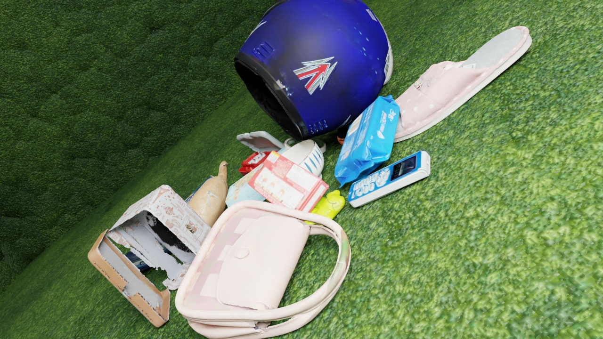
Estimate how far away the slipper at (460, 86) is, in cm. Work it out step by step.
Edge pixels: (395, 134), (528, 30)
Physical span across the view: about 27.2 cm
Span in the image = sqrt((528 - 395)^2 + (134 - 30)^2) = 169 px
Focal length: about 430 px
Depth = focal length * physical span / span in the image = 430 * 27.2 / 169 = 69.2 cm
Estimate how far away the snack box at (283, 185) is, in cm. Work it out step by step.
Edge pixels: (259, 168), (317, 202)
Physical span across the view: about 11.0 cm
Span in the image = sqrt((317 - 259)^2 + (202 - 168)^2) = 67 px
Depth = focal length * physical span / span in the image = 430 * 11.0 / 67 = 70.6 cm
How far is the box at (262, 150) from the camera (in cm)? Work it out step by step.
Edge pixels: (242, 143), (283, 143)
Physical span across the view: about 10.0 cm
Span in the image = 283 - 242 = 41 px
Depth = focal length * physical span / span in the image = 430 * 10.0 / 41 = 104.9 cm
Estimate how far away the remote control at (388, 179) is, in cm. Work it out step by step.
Edge pixels: (347, 199), (430, 160)
Physical span across the view: about 12.9 cm
Span in the image = sqrt((430 - 347)^2 + (199 - 160)^2) = 92 px
Depth = focal length * physical span / span in the image = 430 * 12.9 / 92 = 60.3 cm
